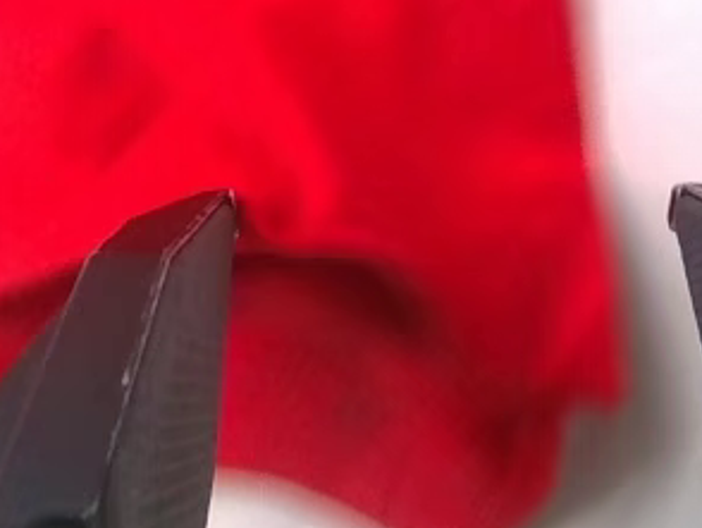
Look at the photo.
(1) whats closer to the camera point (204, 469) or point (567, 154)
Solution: Point (204, 469).
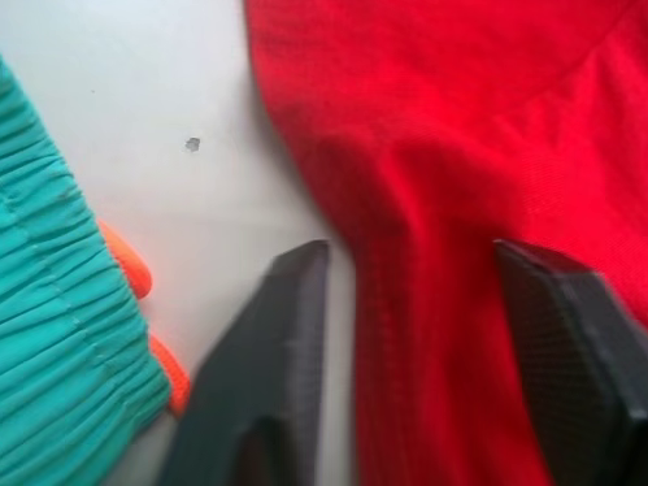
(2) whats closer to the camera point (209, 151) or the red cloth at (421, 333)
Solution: The red cloth at (421, 333).
